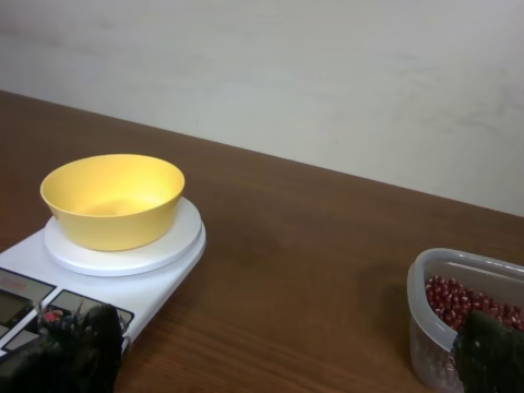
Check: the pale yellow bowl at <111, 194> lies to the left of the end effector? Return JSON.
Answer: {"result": true}
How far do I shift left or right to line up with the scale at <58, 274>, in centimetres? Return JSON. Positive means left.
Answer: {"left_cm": 20.0}
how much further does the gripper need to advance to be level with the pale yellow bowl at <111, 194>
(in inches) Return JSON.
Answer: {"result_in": 10.4}
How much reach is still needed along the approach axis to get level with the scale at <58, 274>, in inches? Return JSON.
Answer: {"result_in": 6.7}
